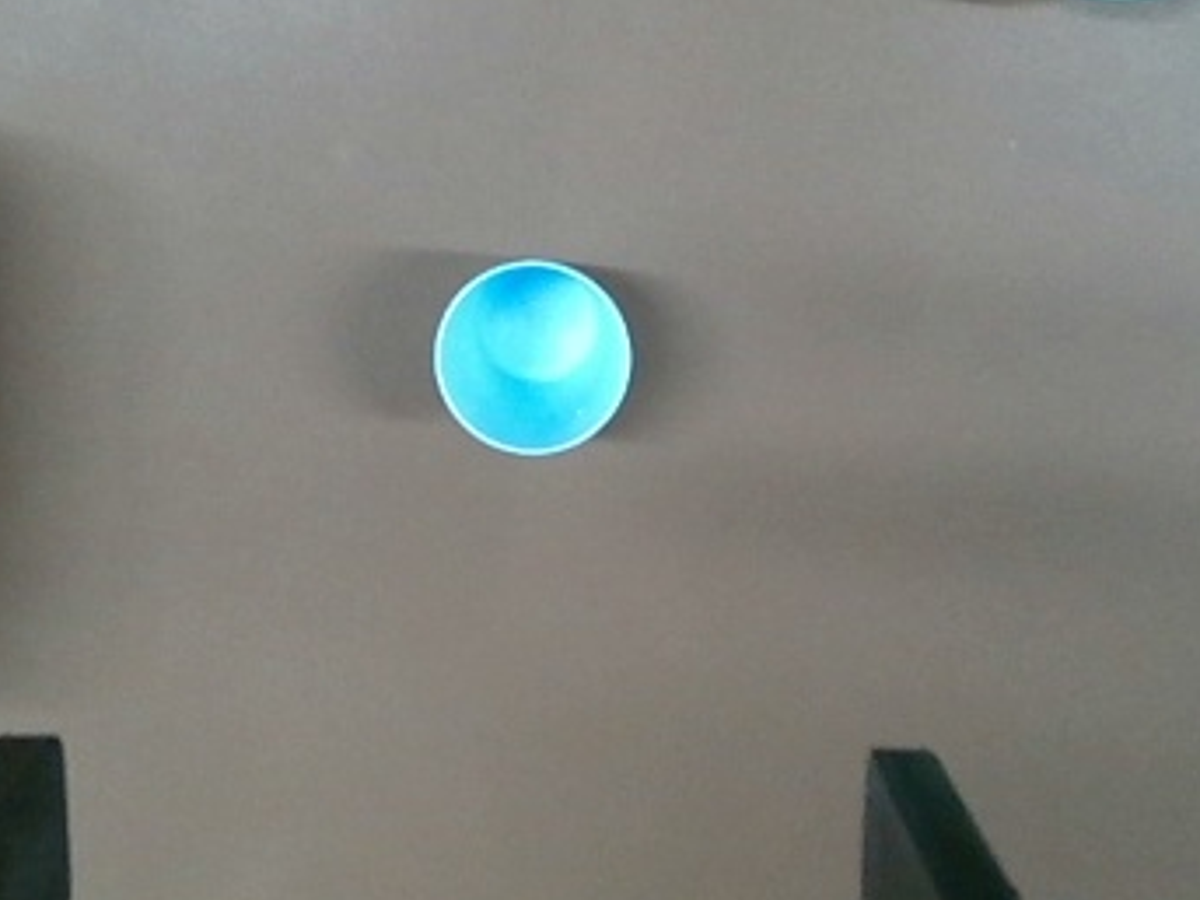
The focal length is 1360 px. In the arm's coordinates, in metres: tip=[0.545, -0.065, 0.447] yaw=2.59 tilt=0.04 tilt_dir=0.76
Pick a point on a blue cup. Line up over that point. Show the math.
Blue cup: pixel (530, 344)
Going straight down, the gripper lands at: (541, 324)
Offset right in the image ≈ -0.005 m
Offset up in the image ≈ -0.009 m
Image right, in the arm's axes = (cos(yaw), sin(yaw)) = (cos(2.59), sin(2.59)) = (-0.852, 0.524)
Image up, in the arm's axes = (-sin(yaw), cos(yaw)) = (-0.524, -0.852)
Move = offset right × image right + offset up × image up = -0.005 × (-0.852, 0.524) + (-0.009) × (-0.524, -0.852) = (0.009, 0.005) m
Target = tip + move = (0.545, -0.065) + (0.009, 0.005) = (0.554, -0.060) m
Length of the move = √(0.009² + 0.005²) = 0.010 m
Lined up before the move (within 0.02 m)? 0.010 < 0.02, so yes
